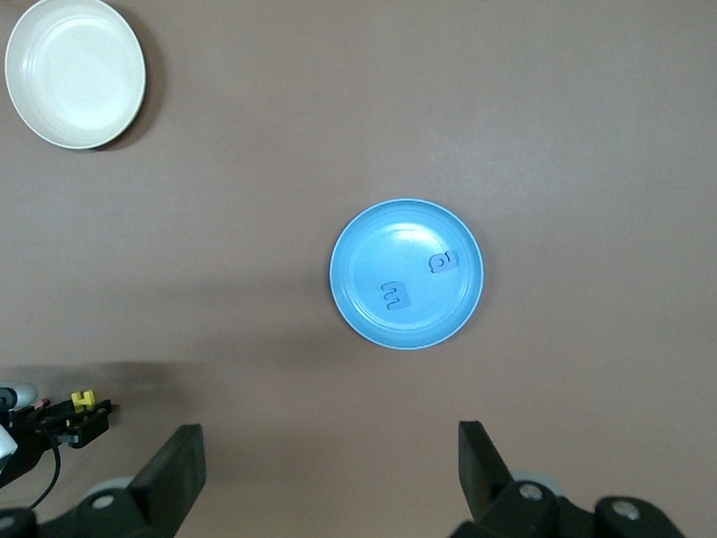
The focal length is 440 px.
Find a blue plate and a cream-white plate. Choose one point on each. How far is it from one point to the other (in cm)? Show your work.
Blue plate: pixel (406, 274), depth ≈ 57.8 cm
Cream-white plate: pixel (74, 72), depth ≈ 59.4 cm
Offset across the image ≈ 53.5 cm
Depth offset = 59.4 - 57.8 = 1.6 cm
Distance = √(offset across the image² + depth offset²) = √(53.5² + 1.6²) = 53.5 cm
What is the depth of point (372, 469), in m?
0.622
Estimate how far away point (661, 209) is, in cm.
54.1
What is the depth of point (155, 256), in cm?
61.7
